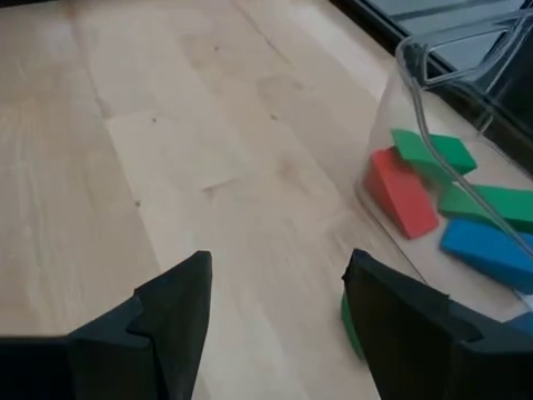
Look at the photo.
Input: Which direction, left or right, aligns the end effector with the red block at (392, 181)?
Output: right
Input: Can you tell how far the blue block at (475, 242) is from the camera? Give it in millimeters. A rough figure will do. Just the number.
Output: 239
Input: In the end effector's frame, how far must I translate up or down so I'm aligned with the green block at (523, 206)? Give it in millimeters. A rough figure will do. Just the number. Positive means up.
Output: -32
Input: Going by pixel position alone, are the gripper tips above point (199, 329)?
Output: yes
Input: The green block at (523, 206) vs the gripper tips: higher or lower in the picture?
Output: higher
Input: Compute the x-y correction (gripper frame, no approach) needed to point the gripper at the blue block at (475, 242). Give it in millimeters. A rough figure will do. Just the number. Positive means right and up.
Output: 141, -54
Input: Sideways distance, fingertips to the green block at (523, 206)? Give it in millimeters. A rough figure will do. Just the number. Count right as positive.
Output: 176
